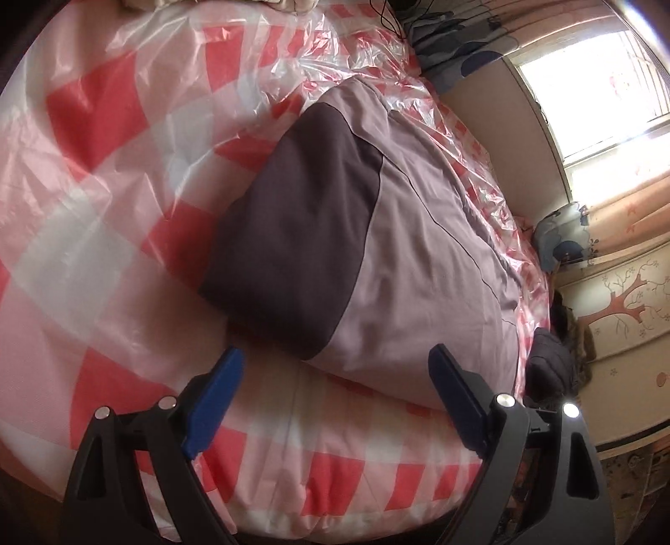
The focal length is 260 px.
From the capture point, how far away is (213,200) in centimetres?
15.2

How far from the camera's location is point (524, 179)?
961 millimetres

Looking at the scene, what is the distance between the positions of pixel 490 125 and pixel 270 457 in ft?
4.164

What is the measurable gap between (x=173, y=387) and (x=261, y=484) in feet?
0.288

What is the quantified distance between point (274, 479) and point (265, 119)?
0.306 meters

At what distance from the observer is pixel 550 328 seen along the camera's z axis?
3.058ft

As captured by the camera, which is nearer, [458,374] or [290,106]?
[458,374]

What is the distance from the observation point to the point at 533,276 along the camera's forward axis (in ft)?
2.917

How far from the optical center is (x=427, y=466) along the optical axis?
21.2 cm

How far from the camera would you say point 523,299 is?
0.856 metres

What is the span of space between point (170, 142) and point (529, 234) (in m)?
1.553

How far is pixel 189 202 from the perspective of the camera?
13.6 cm

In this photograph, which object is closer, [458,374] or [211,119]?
[458,374]

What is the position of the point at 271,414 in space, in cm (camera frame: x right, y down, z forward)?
(-4.0, 8.6, 14.5)

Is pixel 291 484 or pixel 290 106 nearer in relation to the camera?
pixel 291 484

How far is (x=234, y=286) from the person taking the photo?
109 mm

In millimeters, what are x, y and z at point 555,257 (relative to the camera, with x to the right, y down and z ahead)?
(1273, -126, 1078)

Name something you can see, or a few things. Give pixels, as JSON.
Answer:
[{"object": "folded mauve-and-grey garment", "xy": [356, 235]}, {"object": "plastic-covered checked bed", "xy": [105, 189]}]
